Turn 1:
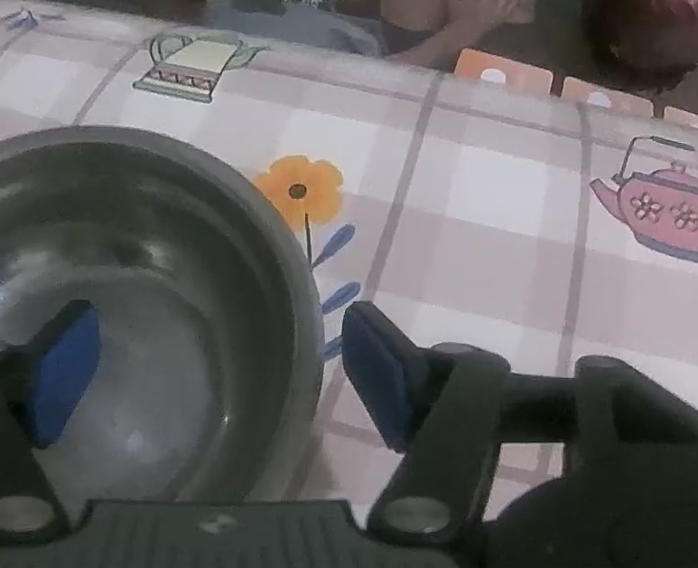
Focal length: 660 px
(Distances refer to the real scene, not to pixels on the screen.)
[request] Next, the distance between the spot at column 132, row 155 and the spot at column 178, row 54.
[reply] around 11.6 centimetres
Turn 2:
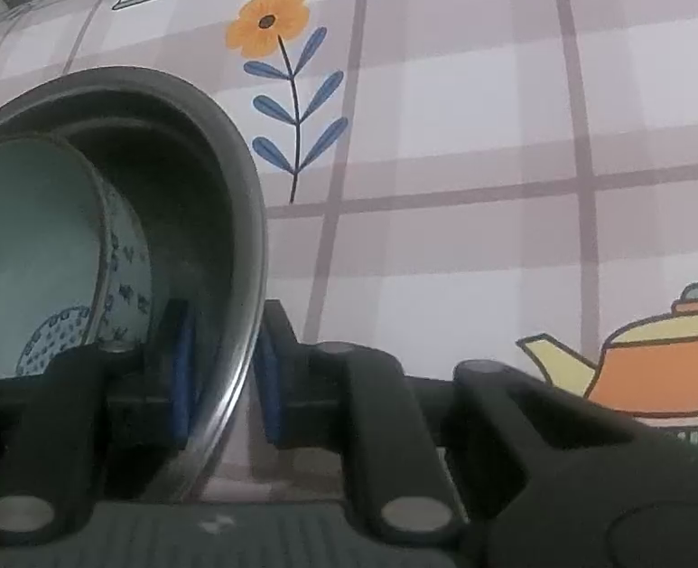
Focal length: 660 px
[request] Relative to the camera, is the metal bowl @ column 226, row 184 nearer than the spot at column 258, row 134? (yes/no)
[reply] yes
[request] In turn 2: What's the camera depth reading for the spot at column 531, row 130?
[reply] around 18.5 centimetres
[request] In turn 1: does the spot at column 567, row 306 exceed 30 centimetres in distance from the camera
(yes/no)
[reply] no
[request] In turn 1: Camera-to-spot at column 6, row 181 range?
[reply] around 21.8 centimetres
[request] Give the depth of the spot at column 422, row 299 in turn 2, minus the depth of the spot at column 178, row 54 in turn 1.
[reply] -13.4 centimetres
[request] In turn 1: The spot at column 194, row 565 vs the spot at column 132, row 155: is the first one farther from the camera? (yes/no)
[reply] no
